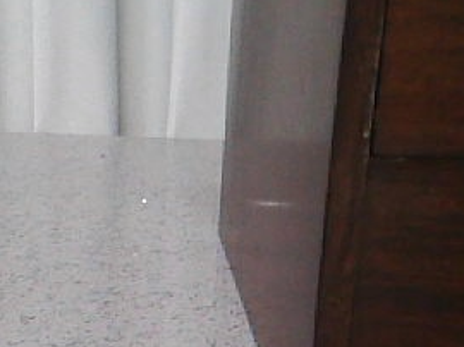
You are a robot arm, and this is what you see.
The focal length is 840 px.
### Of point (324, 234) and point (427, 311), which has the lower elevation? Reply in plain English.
It's point (427, 311).

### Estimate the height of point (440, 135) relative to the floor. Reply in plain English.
Its height is 0.125 metres.

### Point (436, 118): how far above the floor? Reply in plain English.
Its height is 0.131 metres.

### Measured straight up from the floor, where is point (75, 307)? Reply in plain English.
It's 0.000 metres up.

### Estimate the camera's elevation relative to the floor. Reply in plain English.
It's 0.183 metres up.

